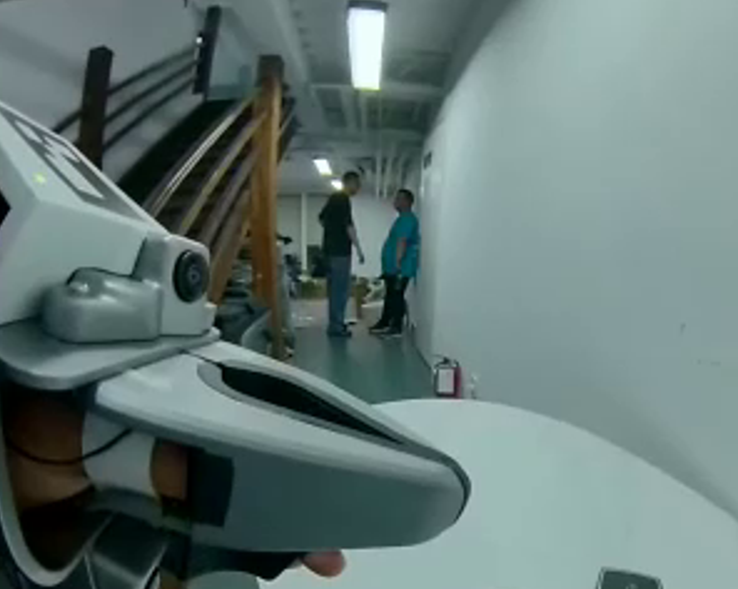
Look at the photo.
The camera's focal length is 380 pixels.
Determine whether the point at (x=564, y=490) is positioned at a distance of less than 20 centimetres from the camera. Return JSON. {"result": false}
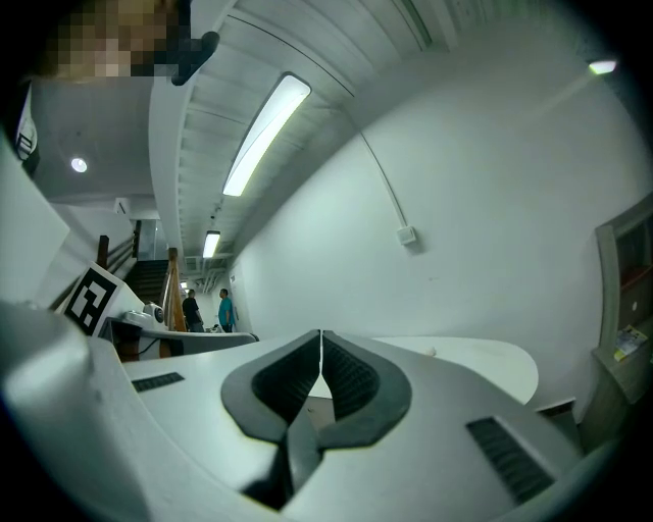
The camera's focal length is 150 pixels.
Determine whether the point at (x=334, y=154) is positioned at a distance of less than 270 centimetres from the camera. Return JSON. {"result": true}
